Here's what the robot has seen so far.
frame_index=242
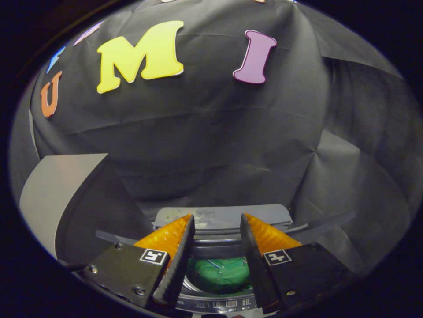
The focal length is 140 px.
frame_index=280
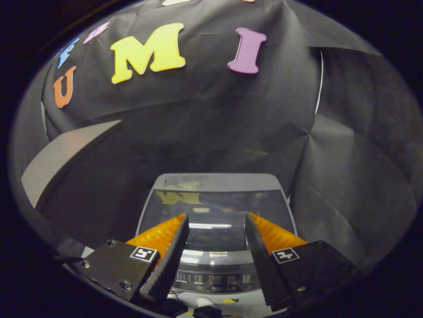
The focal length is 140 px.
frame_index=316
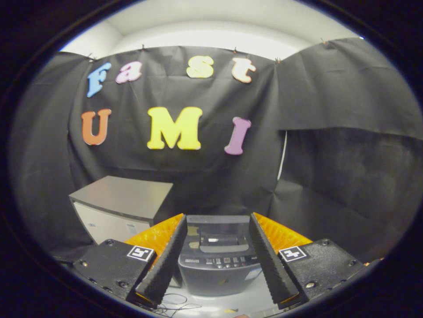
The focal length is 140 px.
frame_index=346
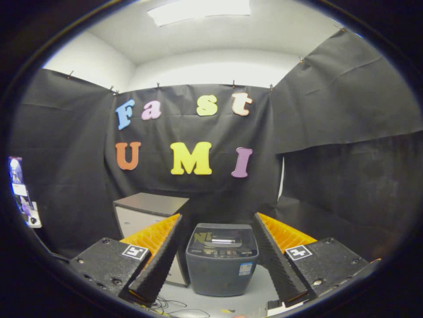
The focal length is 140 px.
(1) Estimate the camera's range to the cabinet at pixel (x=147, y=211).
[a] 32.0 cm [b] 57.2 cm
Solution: b
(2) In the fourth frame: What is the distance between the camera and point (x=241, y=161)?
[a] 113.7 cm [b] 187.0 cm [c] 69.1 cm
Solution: a
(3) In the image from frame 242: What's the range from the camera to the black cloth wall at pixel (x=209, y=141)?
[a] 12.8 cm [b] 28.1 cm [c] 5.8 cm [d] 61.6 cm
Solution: d
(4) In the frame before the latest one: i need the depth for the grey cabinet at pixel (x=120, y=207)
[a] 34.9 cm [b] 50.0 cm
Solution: a
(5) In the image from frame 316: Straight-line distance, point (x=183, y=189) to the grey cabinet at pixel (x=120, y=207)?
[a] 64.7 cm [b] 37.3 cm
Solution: a
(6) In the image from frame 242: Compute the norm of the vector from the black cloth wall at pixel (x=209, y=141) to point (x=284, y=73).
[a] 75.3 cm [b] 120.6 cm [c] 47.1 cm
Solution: c
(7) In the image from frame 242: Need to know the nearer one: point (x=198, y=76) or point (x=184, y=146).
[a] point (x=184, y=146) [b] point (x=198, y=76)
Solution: b
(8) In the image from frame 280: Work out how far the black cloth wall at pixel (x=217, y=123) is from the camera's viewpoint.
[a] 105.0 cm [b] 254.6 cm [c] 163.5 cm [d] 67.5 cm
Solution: d
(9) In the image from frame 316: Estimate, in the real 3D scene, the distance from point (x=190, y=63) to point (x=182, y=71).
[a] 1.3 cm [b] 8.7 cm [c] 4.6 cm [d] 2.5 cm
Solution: b
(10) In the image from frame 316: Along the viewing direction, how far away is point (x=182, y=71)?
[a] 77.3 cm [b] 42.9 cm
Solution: a
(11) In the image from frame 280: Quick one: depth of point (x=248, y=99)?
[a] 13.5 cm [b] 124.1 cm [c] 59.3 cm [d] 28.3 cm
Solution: c
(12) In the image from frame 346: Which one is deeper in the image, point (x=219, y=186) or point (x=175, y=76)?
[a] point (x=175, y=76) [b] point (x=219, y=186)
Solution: a
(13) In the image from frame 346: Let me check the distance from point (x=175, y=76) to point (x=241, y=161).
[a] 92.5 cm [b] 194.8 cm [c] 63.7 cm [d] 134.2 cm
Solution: d
